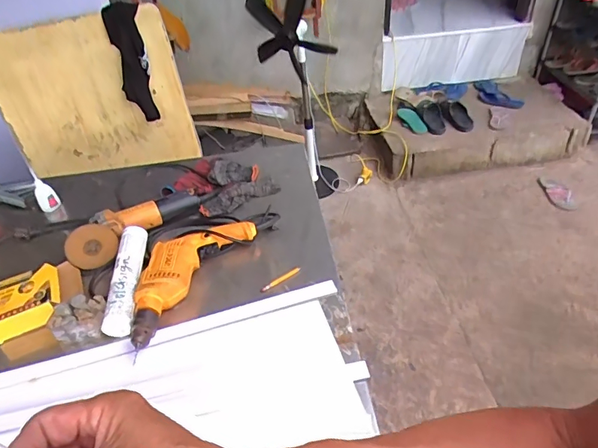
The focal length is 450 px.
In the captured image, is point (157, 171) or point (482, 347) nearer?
point (157, 171)

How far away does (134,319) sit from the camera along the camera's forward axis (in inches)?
29.02

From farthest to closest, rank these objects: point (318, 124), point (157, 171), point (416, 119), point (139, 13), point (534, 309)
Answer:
point (318, 124), point (416, 119), point (534, 309), point (139, 13), point (157, 171)

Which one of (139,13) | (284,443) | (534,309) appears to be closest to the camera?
(284,443)

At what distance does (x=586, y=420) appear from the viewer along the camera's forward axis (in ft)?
0.980

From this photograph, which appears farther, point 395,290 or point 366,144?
point 366,144

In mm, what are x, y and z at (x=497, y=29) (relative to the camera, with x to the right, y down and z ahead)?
(1047, -1031, 2361)

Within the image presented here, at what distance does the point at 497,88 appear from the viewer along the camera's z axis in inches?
92.39

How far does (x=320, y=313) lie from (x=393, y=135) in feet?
5.530

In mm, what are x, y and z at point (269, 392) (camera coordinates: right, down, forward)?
(-45, 258, 686)

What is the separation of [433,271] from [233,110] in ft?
3.839

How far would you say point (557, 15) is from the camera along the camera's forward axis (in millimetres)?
2032

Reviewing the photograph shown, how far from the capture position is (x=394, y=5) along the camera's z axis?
2444 millimetres

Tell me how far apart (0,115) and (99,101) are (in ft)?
1.003

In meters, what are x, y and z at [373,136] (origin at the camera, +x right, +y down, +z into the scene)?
(0.393, -0.458, 2.345)

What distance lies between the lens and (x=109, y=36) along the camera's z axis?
1.464 metres

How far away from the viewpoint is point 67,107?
5.015ft

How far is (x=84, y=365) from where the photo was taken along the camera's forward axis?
0.719m

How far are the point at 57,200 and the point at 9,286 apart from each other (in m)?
0.298

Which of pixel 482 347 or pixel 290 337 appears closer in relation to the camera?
pixel 290 337

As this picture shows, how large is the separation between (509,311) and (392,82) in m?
1.385

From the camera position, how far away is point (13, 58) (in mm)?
1421

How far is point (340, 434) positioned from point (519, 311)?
4.094 feet
